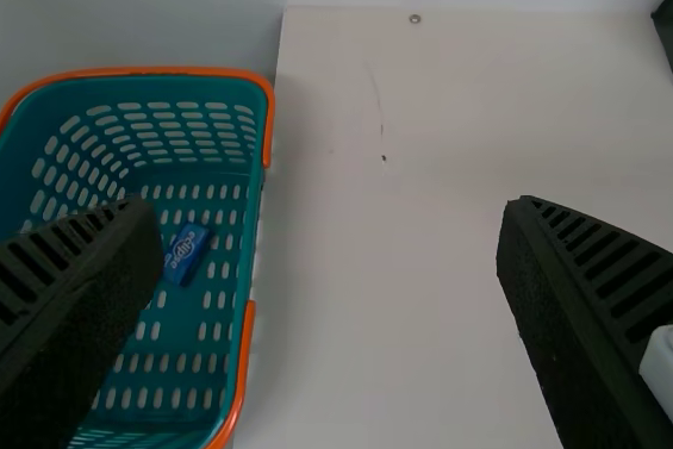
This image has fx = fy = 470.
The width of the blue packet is 4 centimeters.
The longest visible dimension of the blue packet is 8 centimeters.
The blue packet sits 58 centimeters from the camera.
